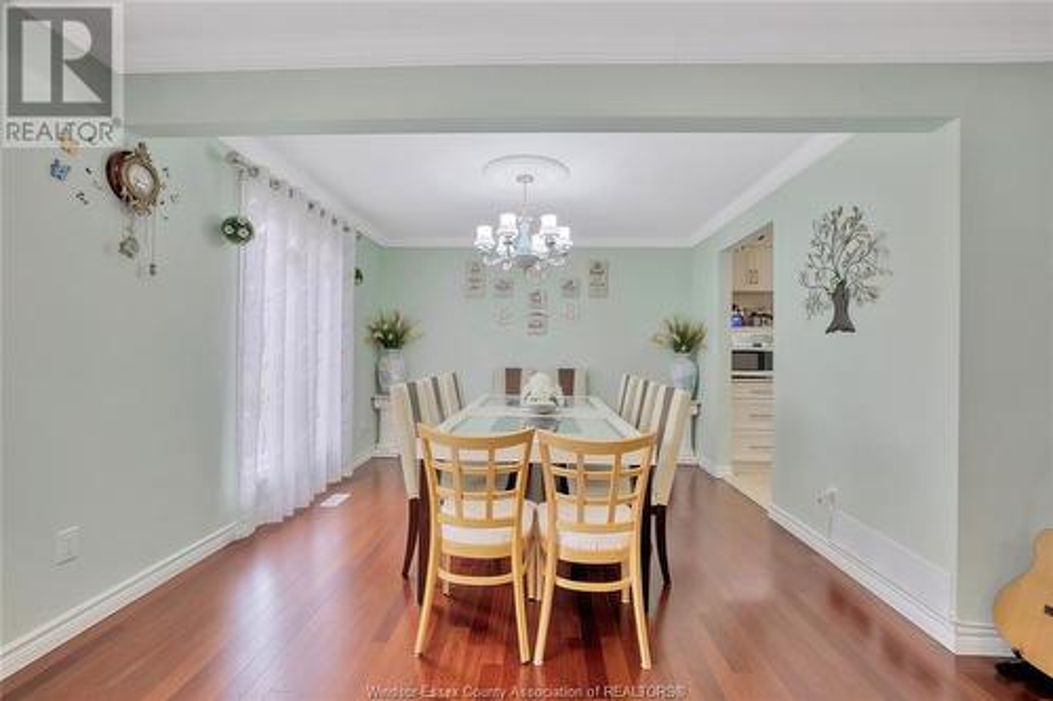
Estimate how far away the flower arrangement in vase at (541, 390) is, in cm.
358.8
